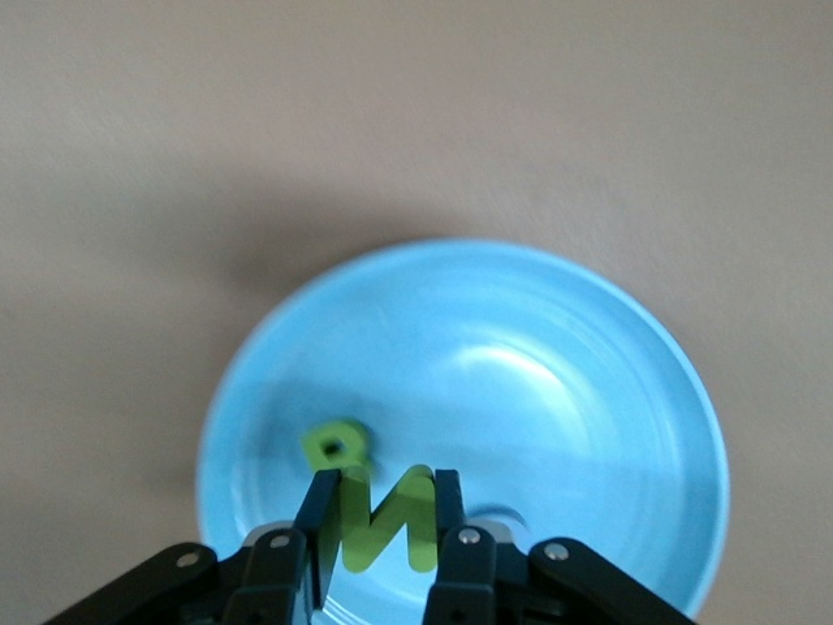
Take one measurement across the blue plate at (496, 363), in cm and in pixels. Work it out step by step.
True size ≈ 18.3 cm
Edge pixels: (222, 382), (723, 445)
Size in the image = √((723 - 222)² + (445 - 382)²) = 505 px
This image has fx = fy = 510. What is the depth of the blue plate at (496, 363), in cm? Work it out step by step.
Depth = focal length · true size / size in the image = 510 · 18.3 / 505 = 18.5 cm
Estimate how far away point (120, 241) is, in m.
0.201
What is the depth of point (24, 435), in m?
0.211
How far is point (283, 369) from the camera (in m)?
0.189
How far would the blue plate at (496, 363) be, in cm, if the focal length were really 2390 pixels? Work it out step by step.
Depth = focal length · true size / size in the image = 2390 · 18.3 / 505 = 86.6 cm
